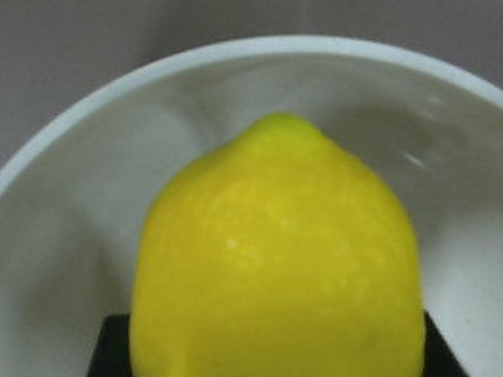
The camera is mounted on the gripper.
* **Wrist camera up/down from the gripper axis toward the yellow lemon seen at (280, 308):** up
